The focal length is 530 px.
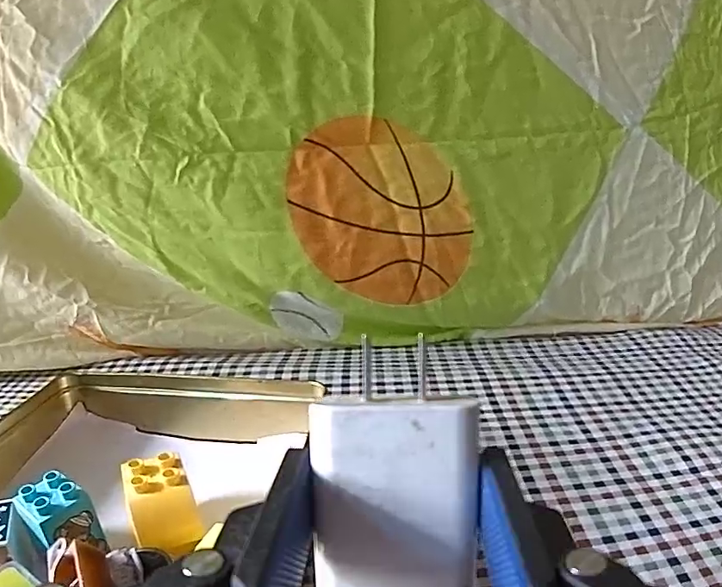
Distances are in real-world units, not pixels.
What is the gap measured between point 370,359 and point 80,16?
39.1cm

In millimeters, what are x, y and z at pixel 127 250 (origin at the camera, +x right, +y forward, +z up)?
(-204, 427, 40)

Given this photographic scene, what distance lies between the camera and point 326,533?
10.7 centimetres

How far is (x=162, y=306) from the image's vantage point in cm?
45.4

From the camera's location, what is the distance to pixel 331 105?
398 mm

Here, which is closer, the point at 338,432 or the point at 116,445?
the point at 338,432

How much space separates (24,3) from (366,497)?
478 millimetres

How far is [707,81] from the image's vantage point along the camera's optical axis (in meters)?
0.42

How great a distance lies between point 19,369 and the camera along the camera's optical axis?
43.4 centimetres

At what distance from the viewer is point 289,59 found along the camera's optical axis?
384 mm

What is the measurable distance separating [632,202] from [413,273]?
224 millimetres

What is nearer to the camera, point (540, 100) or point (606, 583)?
point (606, 583)

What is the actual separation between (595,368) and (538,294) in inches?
3.43

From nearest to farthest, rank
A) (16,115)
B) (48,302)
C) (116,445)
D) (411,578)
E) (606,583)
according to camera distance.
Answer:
1. (606,583)
2. (411,578)
3. (116,445)
4. (16,115)
5. (48,302)

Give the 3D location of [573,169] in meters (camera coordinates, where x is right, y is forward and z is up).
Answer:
(0.187, 0.433, 0.113)

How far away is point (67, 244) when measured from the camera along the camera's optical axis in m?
0.42

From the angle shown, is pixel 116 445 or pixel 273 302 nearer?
pixel 116 445

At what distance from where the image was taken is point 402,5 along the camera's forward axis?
0.38 metres

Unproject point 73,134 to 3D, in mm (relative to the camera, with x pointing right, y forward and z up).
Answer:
(-241, 380, 135)

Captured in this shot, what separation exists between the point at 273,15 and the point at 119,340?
31.7 centimetres

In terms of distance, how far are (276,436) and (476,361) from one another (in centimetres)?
20.7

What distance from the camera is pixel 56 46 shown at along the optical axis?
35.3 centimetres

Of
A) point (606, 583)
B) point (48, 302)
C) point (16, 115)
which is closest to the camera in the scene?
point (606, 583)
